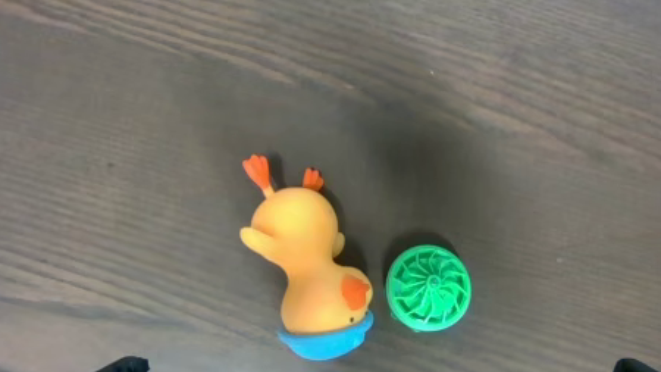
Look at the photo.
1. If a wiper moved leftward across the whole photo, which would it pass later, the green ball or the orange rubber duck?
the orange rubber duck
2. If you stuck a marker halfway between the green ball and the orange rubber duck, which side of the marker would the orange rubber duck be on, right or left?
left
